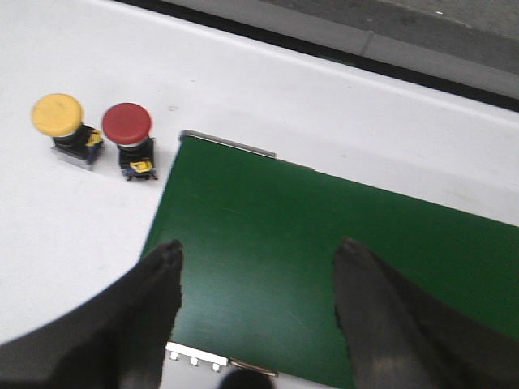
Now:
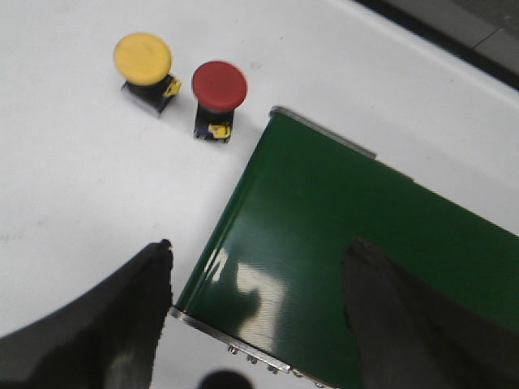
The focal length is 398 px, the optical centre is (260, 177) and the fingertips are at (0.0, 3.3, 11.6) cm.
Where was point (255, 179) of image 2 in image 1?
[174, 201]
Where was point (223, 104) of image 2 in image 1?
[131, 138]
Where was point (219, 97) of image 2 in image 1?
[127, 132]
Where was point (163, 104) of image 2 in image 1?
[92, 156]
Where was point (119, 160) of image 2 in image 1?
[60, 214]
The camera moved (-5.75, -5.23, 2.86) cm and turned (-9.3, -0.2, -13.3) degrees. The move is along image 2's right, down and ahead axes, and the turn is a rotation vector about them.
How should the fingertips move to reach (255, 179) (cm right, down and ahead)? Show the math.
In image 1: (174, 201)
Lens distortion: small
Corrected for the turn = (174, 201) rotated by (9.3, 0.2, 13.3) degrees = (179, 116)
Shift in x = 179 - 255 = -76 px
Pixels from centre = 179 - 260 = -81 px
Depth = (focal length * move right - pixels from centre * move ahead) / shift = (398 * (-5.75) - (-81) * 2.86) / (-76) = (-2288.5 - (-231.66)) / (-76) = -2056.84 / (-76) = 27.1 cm
Right of the camera = (x - centre x) * depth / focal length = (255 - 260) * 27.1 / 398 = -0.3 cm
Down from the camera = (y - centre y) * depth / focal length = (179 - 177) * 27.1 / 398 = 0.1 cm
Offset = (right, down, depth) - fingertips = (-0.3, 0.1, 27.1) - (0.0, 3.3, 11.6) = (-0.3, -3.2, 15.5) cm
Would closing now pinch that exact spot? no
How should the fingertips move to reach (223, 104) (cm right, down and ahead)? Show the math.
In image 1: (131, 138)
Lens distortion: small
Corrected for the turn = (131, 138) rotated by (9.3, 0.2, 13.3) degrees = (148, 42)
Shift in x = 148 - 223 = -75 px
Pixels from centre = 148 - 260 = -112 px
Depth = (focal length * move right - pixels from centre * move ahead) / shift = (398 * (-5.75) - (-112) * 2.86) / (-75) = (-2288.5 - (-320.32)) / (-75) = -1968.18 / (-75) = 26.2 cm
Right of the camera = (x - centre x) * depth / focal length = (223 - 260) * 26.2 / 398 = -2.4 cm
Down from the camera = (y - centre y) * depth / focal length = (104 - 177) * 26.2 / 398 = -4.8 cm
Offset = (right, down, depth) - fingertips = (-2.4, -4.8, 26.2) - (0.0, 3.3, 11.6) = (-2.4, -8.1, 14.6) cm
Would closing now pinch that exact spot? no
